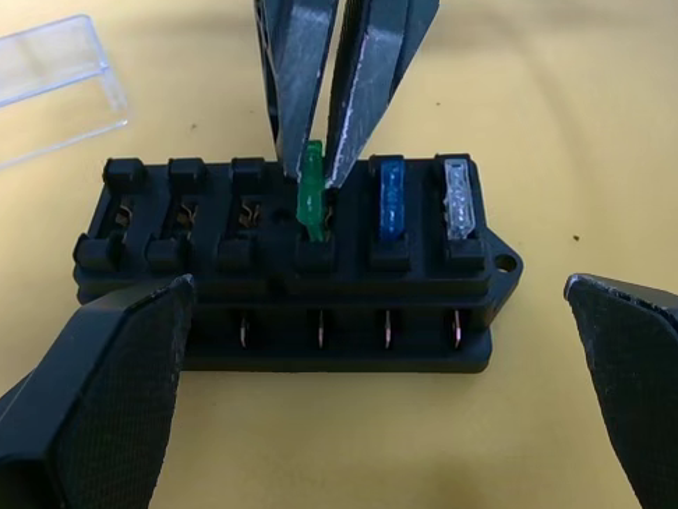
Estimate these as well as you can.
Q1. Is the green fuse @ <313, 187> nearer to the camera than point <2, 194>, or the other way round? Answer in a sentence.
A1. Pretty sure it's the green fuse @ <313, 187>.

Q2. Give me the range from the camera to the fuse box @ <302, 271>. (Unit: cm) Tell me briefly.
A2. 11.6 cm.

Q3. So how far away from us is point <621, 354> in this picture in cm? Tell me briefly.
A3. About 8.6 cm from the camera.

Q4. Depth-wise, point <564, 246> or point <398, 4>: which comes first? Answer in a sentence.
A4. Point <398, 4> is closer.

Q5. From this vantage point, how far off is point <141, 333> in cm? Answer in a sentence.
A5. I'd say 7.6 cm.

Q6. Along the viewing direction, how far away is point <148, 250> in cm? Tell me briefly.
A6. 12.2 cm or so.

